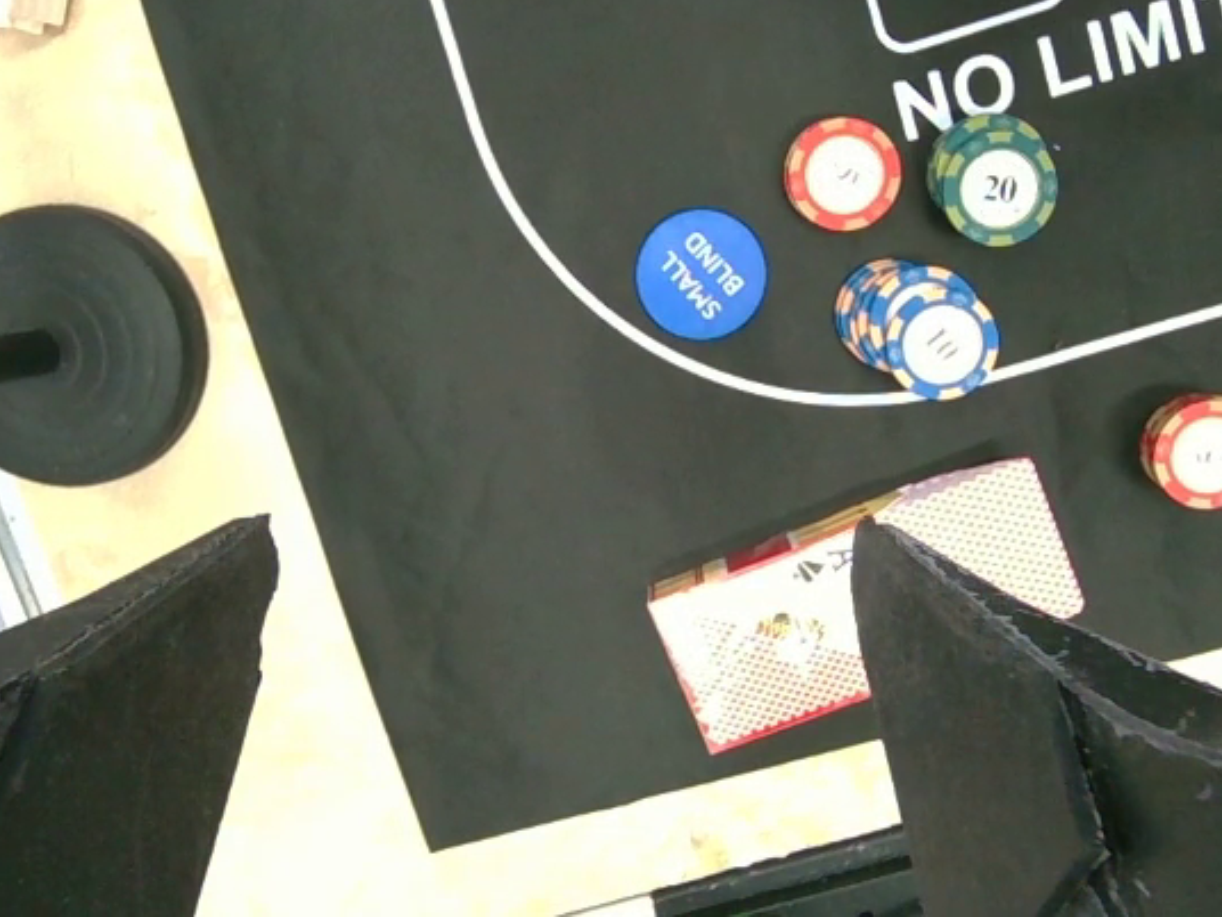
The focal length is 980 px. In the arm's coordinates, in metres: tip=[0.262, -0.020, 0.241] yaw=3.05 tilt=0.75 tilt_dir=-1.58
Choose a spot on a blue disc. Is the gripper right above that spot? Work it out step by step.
Blue disc: at (703, 261)
Going straight down, the gripper lands at: (632, 386)
Offset right in the picture: about 0.027 m
Offset up in the picture: about 0.048 m
Picture right, in the arm's axes = (cos(yaw), sin(yaw)) = (cos(3.05), sin(3.05)) = (-0.996, 0.091)
Picture up, in the arm's axes = (-sin(yaw), cos(yaw)) = (-0.091, -0.996)
Move = offset right * picture right + offset up * picture up = 0.027 * (-0.996, 0.091) + 0.048 * (-0.091, -0.996) = (-0.031, -0.045) m
Target = tip + move = (0.262, -0.020) + (-0.031, -0.045) = (0.231, -0.065) m
Distance to move = sqrt((-0.031)^2 + (-0.045)^2) = 0.055 m
Lined up (within 0.02 m)? 0.055 >= 0.02, so no
